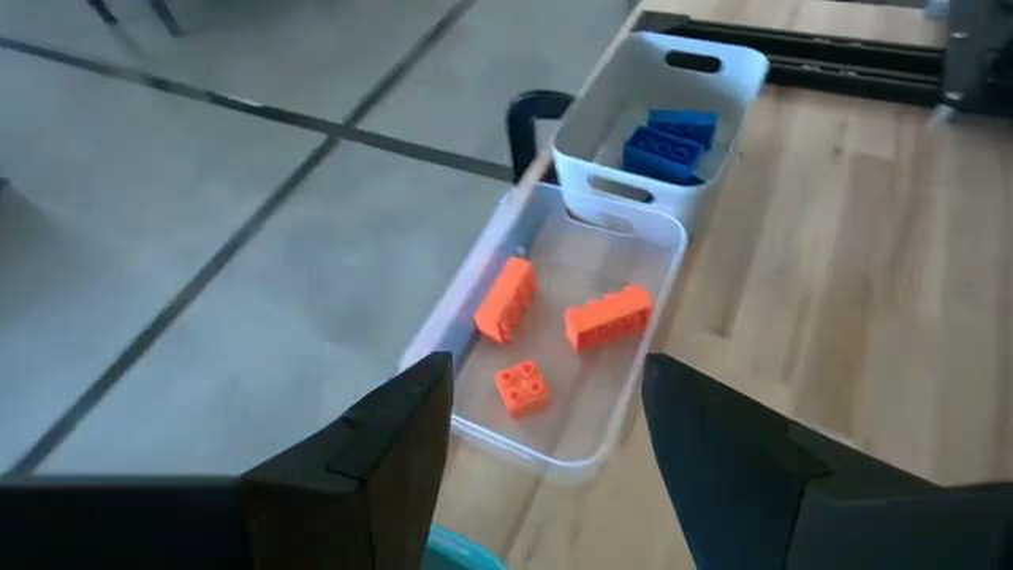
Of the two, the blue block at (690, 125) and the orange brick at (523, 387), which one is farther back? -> blue block
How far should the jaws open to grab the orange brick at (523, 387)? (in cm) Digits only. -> 3.1
